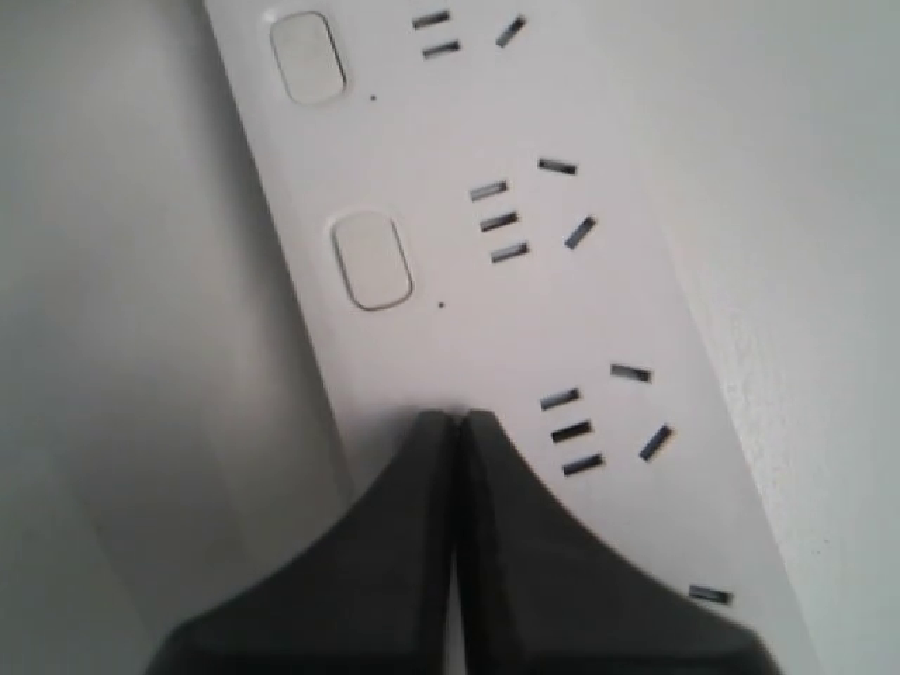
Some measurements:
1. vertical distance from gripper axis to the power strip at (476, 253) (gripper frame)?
Up: 1.5 inches
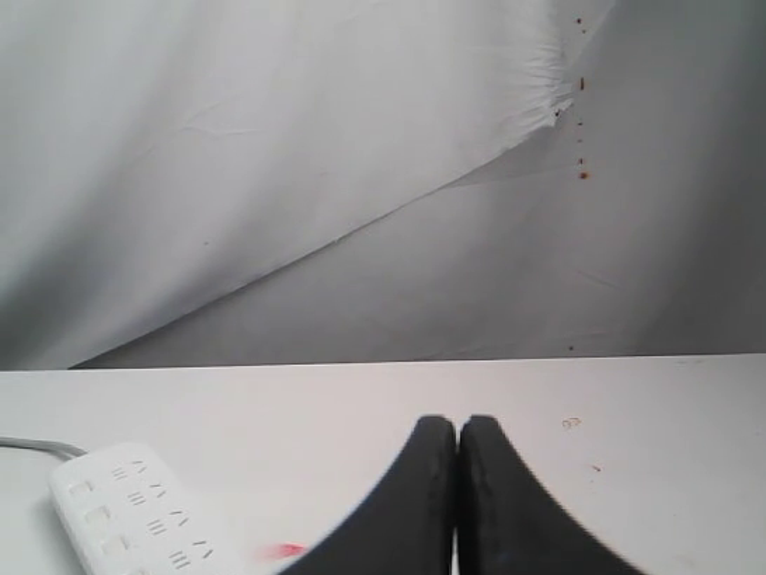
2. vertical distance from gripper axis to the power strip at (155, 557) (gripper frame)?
Down: 8.2 inches
